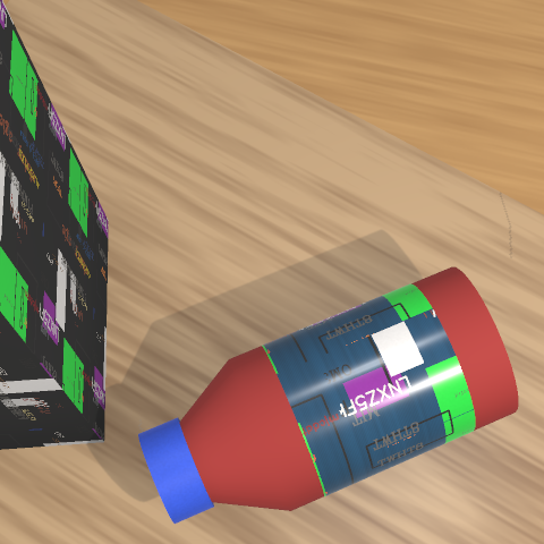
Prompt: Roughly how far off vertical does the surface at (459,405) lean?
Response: 36 degrees

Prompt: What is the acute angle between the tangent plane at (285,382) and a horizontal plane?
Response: 10 degrees

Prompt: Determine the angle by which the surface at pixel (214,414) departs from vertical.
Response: 56 degrees

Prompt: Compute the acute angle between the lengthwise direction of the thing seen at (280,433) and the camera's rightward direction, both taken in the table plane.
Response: 22 degrees

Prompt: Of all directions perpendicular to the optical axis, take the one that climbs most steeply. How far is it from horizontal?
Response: 24 degrees

